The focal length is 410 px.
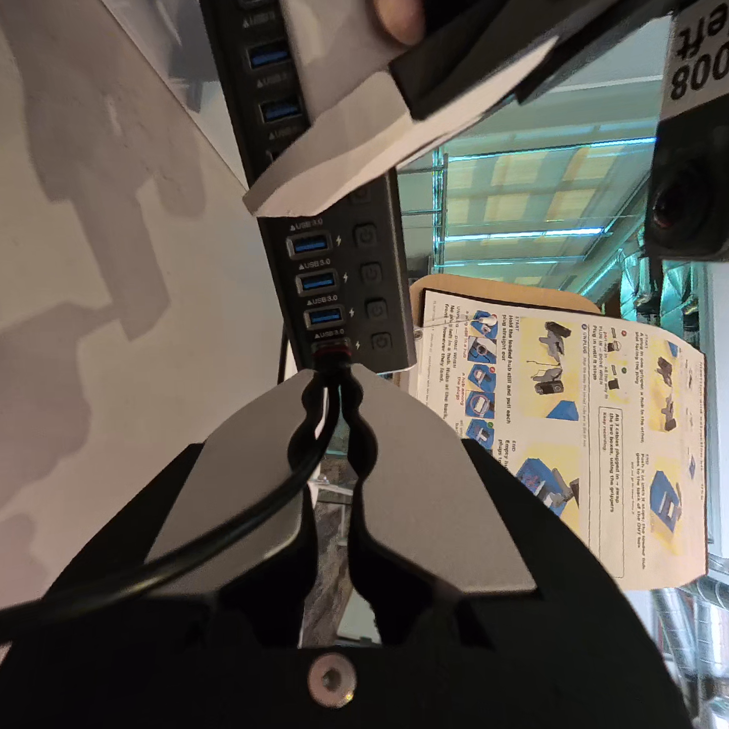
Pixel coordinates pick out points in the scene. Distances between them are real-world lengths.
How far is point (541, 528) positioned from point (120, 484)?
0.708 ft

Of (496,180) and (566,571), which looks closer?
(566,571)

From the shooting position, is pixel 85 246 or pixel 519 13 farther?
pixel 85 246

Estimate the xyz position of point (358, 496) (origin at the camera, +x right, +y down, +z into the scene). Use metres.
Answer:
(-0.001, 0.027, 0.079)

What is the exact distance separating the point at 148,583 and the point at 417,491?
51mm

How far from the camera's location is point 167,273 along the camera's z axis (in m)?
0.247

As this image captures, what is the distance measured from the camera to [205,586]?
0.061 meters

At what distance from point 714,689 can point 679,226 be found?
3911 millimetres

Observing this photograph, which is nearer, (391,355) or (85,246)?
(391,355)

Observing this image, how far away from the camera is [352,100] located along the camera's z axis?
0.365ft

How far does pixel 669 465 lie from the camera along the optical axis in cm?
46.9

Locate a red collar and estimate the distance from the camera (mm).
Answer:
(330, 350), 153 mm

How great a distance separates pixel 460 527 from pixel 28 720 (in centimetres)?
6.7

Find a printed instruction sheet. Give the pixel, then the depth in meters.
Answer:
[562,436], 0.430 meters

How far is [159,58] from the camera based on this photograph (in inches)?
9.32

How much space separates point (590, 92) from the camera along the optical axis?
3.127 m

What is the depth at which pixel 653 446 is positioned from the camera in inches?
18.07

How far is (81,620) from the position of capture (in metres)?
0.055

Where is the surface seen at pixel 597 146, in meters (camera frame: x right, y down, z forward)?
(2.084, -1.929, 4.029)
